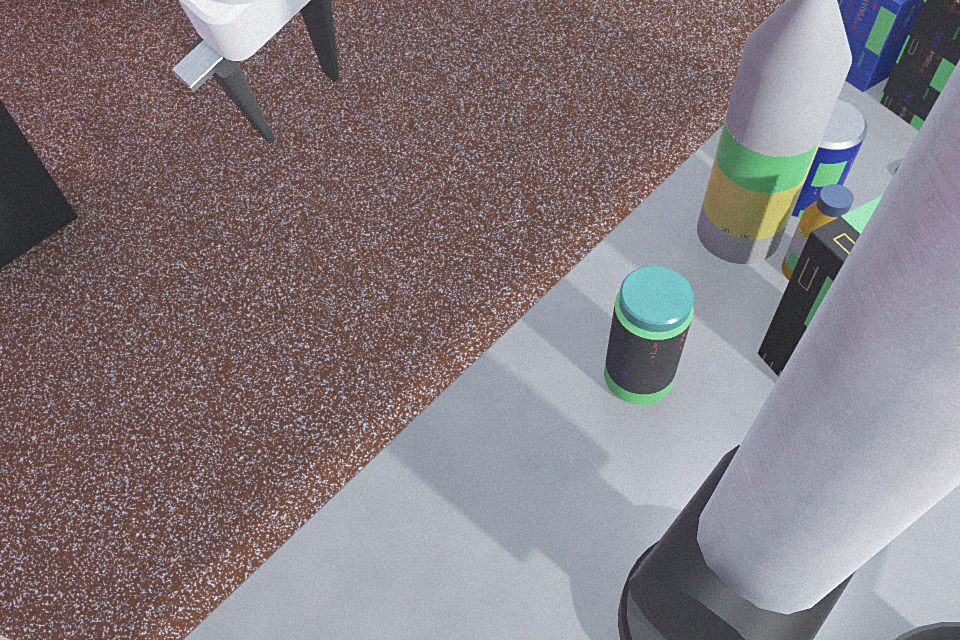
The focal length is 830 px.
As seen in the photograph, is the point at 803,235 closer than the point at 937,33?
Yes

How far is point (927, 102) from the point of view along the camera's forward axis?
940 mm

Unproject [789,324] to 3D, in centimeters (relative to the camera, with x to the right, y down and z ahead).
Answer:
(27.4, 0.4, 73.9)

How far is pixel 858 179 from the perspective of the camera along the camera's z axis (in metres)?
0.931

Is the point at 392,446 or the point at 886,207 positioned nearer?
the point at 886,207

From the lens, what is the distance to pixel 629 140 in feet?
7.534

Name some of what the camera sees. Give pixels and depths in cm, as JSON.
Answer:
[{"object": "jar", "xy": [648, 334], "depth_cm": 68.4}]

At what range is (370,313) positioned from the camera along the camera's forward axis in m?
2.005

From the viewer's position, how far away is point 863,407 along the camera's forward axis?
0.298 meters

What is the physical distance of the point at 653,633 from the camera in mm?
634

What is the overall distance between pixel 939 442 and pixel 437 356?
165.9 cm

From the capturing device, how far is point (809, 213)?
0.793 metres

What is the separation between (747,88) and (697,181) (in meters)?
0.231

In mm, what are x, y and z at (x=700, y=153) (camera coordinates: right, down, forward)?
(255, -192, 963)

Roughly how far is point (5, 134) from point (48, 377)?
57.4 cm

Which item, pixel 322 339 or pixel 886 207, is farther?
pixel 322 339

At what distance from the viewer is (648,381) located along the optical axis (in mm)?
741

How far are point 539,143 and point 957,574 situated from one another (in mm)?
1779
